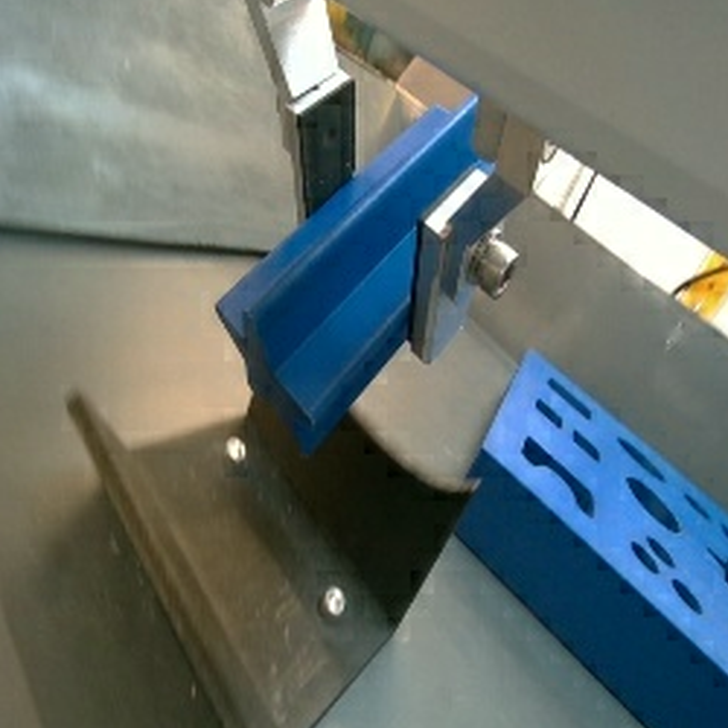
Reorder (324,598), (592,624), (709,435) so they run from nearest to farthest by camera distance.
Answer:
1. (324,598)
2. (592,624)
3. (709,435)

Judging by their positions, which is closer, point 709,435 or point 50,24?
point 50,24

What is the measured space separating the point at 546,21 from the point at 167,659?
0.589 feet

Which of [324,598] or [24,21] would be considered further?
[24,21]

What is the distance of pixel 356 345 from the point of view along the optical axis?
0.411 feet

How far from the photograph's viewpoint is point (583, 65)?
60mm

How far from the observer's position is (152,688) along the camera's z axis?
6.03 inches

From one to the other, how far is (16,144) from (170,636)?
252 millimetres

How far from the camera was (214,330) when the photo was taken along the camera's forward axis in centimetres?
31.1

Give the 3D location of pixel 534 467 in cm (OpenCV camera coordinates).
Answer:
(10.7, 4.9, 28.8)

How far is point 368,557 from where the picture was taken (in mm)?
216

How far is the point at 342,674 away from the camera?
0.601ft

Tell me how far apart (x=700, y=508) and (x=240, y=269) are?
0.431 metres

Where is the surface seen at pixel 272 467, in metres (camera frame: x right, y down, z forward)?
(-0.049, 0.041, 0.241)

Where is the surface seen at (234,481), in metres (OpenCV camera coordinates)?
(-0.063, 0.043, 0.221)

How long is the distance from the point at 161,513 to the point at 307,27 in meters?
0.152

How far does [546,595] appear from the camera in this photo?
27.2 centimetres

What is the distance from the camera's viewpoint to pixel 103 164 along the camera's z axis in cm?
31.4

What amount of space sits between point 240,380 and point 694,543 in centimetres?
33.7

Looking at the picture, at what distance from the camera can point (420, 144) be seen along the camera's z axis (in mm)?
150

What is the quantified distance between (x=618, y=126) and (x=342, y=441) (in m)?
0.174

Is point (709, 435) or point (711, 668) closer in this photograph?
point (711, 668)

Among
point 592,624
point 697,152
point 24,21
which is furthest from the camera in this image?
point 24,21
